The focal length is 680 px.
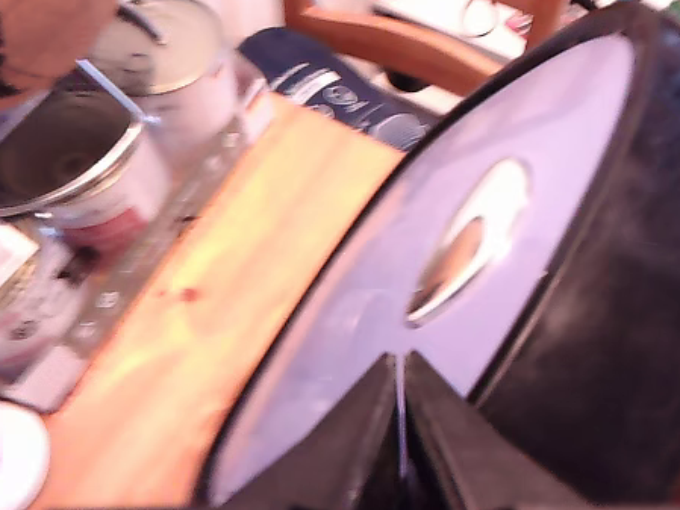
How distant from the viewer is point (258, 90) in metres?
0.562

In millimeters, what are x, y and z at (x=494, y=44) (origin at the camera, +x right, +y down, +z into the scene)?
(239, -327, 1037)

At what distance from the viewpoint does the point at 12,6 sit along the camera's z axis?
29.9 centimetres

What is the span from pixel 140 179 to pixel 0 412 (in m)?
0.170

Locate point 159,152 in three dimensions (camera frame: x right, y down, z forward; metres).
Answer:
(-0.129, -0.074, 0.496)

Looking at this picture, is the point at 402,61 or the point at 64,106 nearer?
the point at 64,106

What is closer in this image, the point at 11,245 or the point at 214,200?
the point at 11,245

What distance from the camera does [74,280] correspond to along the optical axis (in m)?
0.468

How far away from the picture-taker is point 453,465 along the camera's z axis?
89 millimetres

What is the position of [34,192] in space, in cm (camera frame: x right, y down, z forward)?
(-19.5, -4.0, 44.8)

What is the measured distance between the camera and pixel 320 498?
0.083m

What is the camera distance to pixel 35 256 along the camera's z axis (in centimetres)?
43.2

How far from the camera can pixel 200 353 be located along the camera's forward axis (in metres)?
0.516

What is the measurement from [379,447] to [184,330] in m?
0.443

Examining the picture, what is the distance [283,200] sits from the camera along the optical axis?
0.564m

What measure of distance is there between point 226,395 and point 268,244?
0.397 ft

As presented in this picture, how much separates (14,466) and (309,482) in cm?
43.7

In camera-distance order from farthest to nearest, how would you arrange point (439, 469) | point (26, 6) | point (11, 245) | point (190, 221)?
point (190, 221) → point (11, 245) → point (26, 6) → point (439, 469)

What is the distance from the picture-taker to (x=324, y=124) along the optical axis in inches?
23.44

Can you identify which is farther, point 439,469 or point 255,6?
point 255,6

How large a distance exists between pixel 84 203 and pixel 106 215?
2.1cm

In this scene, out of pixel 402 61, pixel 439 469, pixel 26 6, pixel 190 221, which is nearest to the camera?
pixel 439 469

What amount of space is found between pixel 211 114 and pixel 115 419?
9.11 inches
